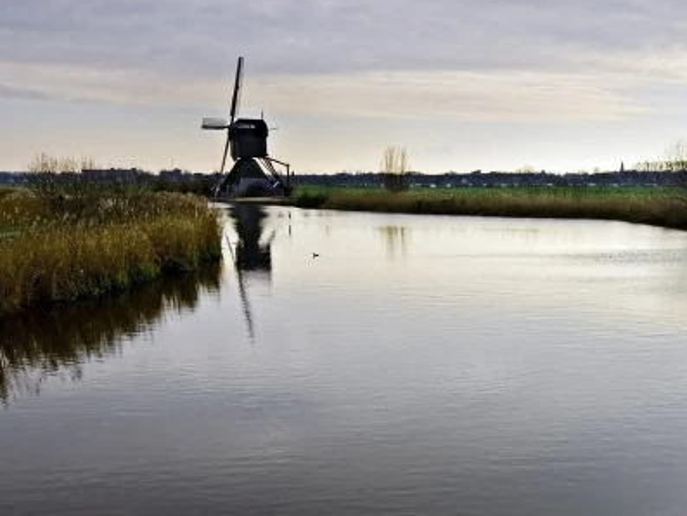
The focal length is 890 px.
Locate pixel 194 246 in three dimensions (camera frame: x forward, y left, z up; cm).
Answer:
(2736, 431, 29)

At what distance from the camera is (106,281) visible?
2120 centimetres

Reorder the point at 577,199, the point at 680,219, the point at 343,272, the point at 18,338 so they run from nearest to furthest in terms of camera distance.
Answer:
1. the point at 18,338
2. the point at 343,272
3. the point at 680,219
4. the point at 577,199

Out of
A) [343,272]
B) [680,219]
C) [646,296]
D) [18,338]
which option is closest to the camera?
[18,338]

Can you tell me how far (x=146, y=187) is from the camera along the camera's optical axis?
4078 cm

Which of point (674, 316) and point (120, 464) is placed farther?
point (674, 316)

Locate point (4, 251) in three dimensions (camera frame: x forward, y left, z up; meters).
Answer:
(18.31, 6.43, 0.07)

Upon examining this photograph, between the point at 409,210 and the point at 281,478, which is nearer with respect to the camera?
the point at 281,478

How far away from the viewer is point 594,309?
17.2 metres

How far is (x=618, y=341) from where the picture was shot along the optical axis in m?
13.6

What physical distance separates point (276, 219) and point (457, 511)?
51293 millimetres

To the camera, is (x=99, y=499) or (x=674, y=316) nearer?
(x=99, y=499)

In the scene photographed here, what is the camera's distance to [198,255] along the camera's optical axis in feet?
91.0

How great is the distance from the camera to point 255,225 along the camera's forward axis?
1974 inches

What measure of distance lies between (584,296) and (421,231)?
995 inches

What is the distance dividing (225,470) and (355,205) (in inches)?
2575

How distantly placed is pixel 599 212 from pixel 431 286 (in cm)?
3731

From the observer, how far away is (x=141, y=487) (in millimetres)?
7860

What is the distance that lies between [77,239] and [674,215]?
115 feet

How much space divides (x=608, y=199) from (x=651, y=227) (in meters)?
16.1

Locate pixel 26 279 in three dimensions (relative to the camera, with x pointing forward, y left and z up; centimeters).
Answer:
(1851, 610, -47)

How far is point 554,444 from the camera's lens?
8.43 m

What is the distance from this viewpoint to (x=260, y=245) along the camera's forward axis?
3677cm
